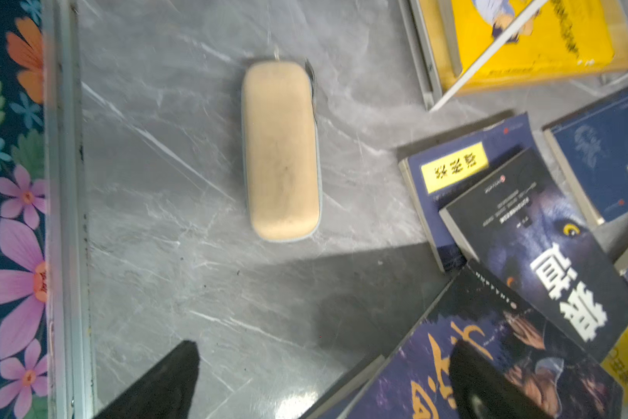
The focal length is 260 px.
- With the gripper at the image centre, which of its sides is less likely to bump the yellow book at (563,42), right or left?
- left
- Would lifting the yellow book straight up in the picture leave it on the left side of the image?
- no
